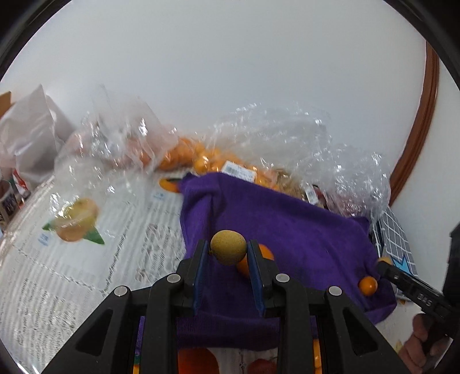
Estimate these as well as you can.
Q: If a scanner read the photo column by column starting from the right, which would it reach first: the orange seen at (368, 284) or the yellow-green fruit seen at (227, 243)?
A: the orange
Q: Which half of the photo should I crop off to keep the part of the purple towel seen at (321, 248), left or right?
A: left
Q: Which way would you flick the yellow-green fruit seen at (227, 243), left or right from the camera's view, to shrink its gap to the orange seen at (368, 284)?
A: right
